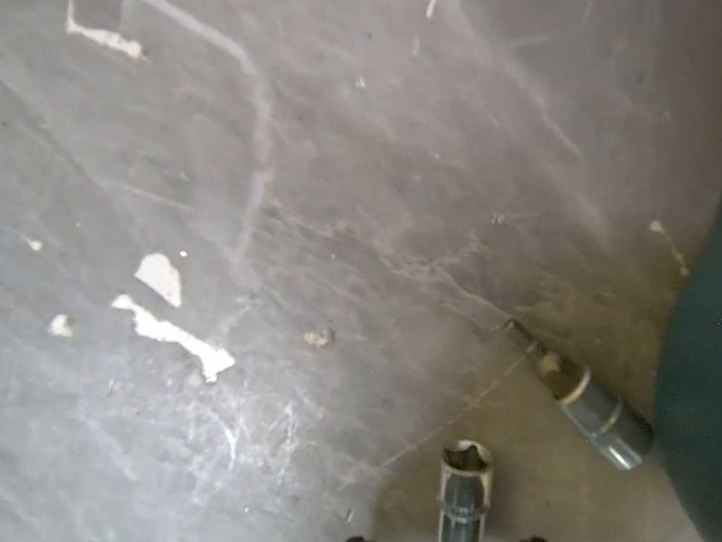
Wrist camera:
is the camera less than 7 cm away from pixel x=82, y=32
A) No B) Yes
A
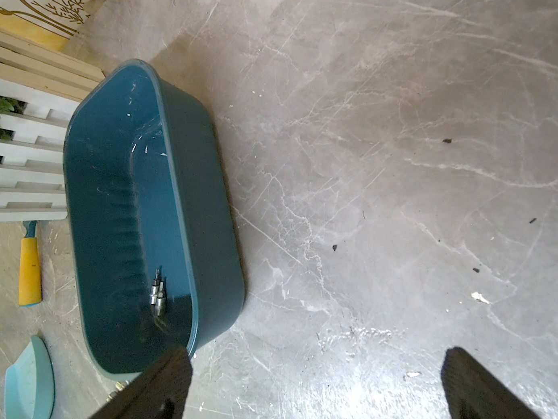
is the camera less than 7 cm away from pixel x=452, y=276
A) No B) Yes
A
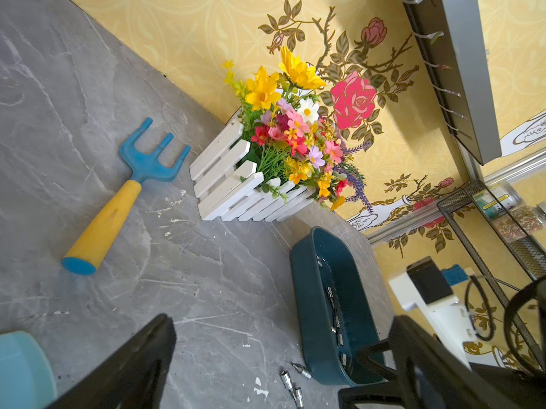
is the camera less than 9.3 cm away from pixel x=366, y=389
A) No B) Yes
A
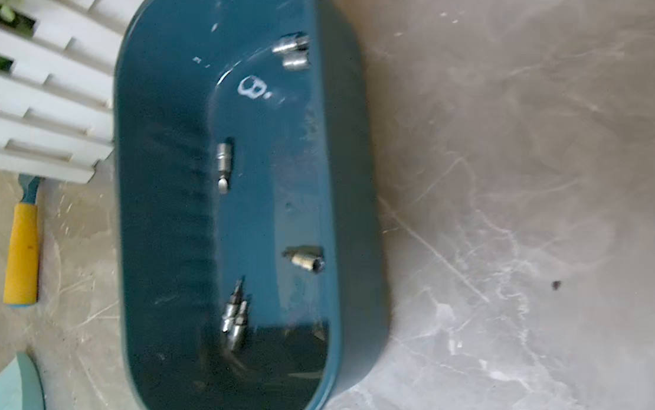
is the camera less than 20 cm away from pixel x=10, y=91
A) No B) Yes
A
